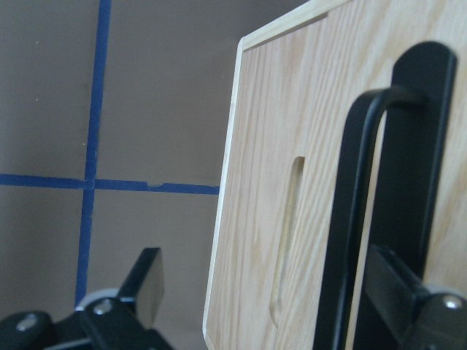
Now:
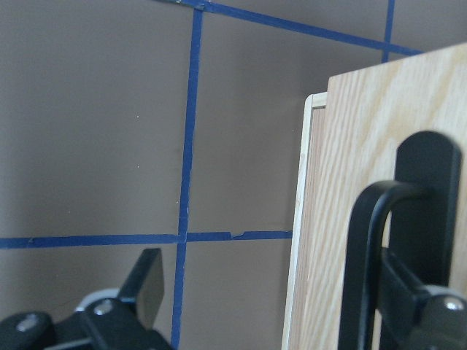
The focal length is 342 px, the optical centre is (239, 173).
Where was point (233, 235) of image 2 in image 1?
[150, 185]
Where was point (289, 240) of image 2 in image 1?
[214, 195]
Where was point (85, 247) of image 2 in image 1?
out of view
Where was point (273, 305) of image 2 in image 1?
[195, 265]
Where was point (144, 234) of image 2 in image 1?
[44, 176]
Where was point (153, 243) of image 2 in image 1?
[55, 187]
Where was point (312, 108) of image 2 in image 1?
[243, 51]
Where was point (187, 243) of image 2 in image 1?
[96, 191]
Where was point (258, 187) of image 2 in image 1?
[180, 136]
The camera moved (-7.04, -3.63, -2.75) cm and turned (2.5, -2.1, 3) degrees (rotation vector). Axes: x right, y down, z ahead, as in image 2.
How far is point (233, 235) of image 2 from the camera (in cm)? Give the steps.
Same point in image 1: (150, 185)
Lens distortion: small
Without the rotation = (150, 185) rotated by (-2.5, 2.1, -3) degrees = (164, 204)
Parallax in x = 164 - 233 = -69 px
Pixels from centre = 164 - 239 = -75 px
Depth = (focal length * move right - pixels from centre * move ahead) / parallax = (342 * (-7.04) - (-75) * (-2.75)) / (-69) = (-2407.68 - 206.25) / (-69) = -2613.93 / (-69) = 37.9 cm
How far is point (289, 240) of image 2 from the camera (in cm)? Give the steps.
Same point in image 1: (214, 195)
Lens distortion: small
Without the rotation = (214, 195) rotated by (-2.5, 2.1, -3) degrees = (228, 211)
Parallax in x = 228 - 289 = -61 px
Pixels from centre = 228 - 239 = -11 px
Depth = (focal length * move right - pixels from centre * move ahead) / parallax = (342 * (-7.04) - (-11) * (-2.75)) / (-61) = (-2407.68 - 30.25) / (-61) = -2437.93 / (-61) = 40.0 cm
